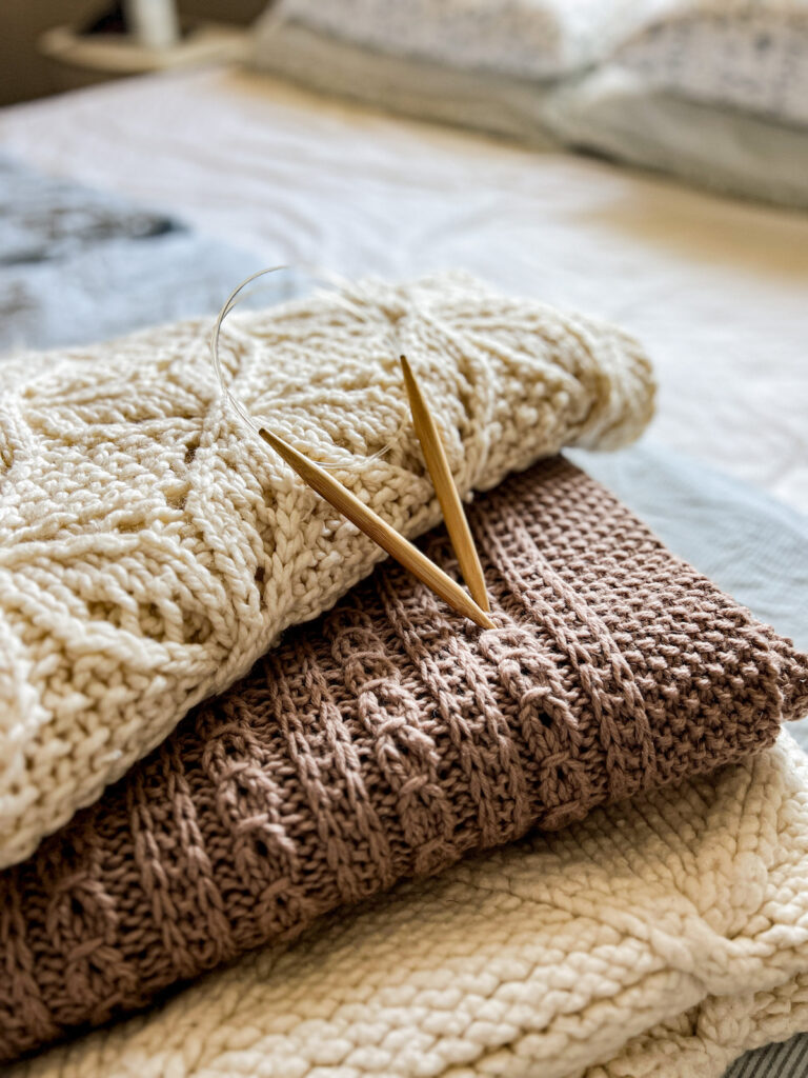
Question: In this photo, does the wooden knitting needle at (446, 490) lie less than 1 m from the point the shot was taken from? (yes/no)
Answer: Yes

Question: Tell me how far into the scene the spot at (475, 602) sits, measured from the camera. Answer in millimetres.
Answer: Measured from the camera, the spot at (475, 602) is 590 mm away.

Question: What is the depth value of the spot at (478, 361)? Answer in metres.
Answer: In this image, the depth of the spot at (478, 361) is roughly 0.62 m.

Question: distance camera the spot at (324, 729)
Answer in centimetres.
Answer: The z-distance from the camera to the spot at (324, 729) is 56 cm.

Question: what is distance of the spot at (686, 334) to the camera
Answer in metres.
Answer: From the lens, the spot at (686, 334) is about 0.84 m away.

